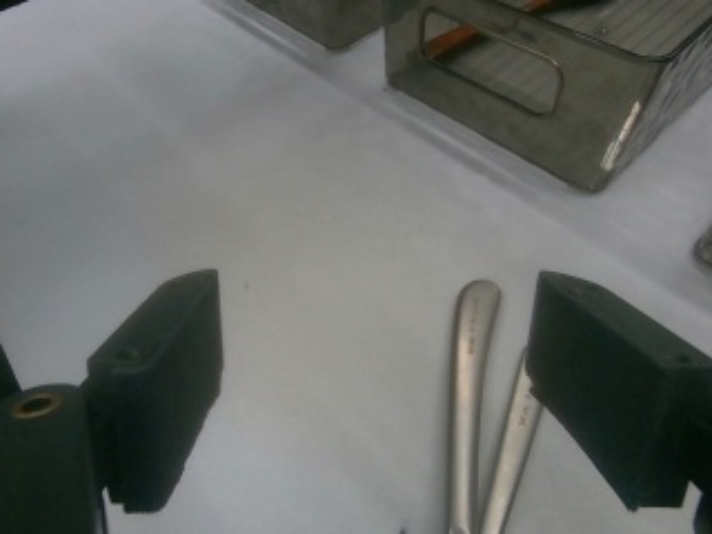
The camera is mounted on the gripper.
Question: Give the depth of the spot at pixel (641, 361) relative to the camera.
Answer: approx. 7.2 cm

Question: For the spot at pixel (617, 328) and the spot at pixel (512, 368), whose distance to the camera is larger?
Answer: the spot at pixel (512, 368)

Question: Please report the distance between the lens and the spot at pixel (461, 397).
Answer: approx. 19.8 cm

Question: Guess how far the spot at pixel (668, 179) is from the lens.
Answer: approx. 25.4 cm

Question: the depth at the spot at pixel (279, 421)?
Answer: approx. 19.7 cm

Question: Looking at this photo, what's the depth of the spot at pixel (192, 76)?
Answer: approx. 33.7 cm

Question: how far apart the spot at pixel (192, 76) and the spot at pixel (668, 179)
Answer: approx. 30.2 cm

